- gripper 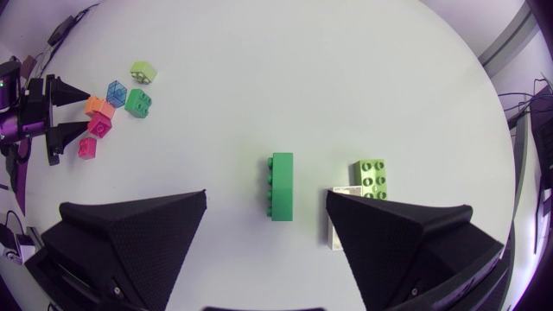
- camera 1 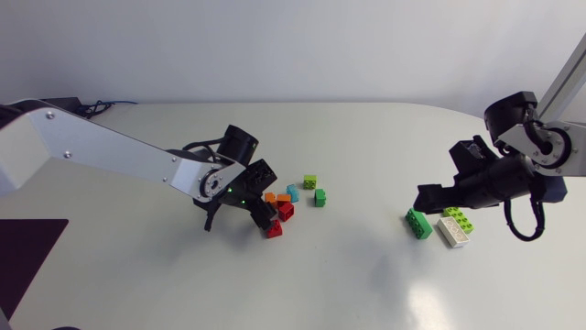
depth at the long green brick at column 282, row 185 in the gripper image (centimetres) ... 17.3
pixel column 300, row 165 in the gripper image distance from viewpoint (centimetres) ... 20.8
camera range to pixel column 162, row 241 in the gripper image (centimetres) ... 6.3
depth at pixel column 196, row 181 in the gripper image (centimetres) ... 20.9
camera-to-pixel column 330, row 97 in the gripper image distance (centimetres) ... 22.9
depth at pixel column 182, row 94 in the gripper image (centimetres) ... 24.1
